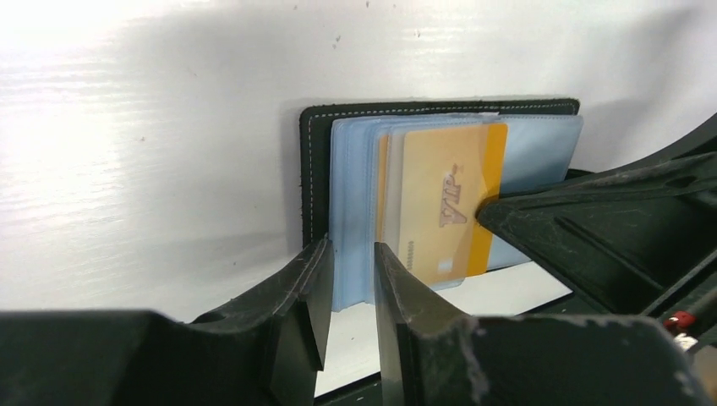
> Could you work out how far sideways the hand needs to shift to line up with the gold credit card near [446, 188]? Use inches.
1.7 in right
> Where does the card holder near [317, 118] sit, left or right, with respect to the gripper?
left
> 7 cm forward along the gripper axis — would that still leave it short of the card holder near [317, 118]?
no
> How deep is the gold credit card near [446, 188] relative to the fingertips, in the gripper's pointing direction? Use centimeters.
3.6 cm
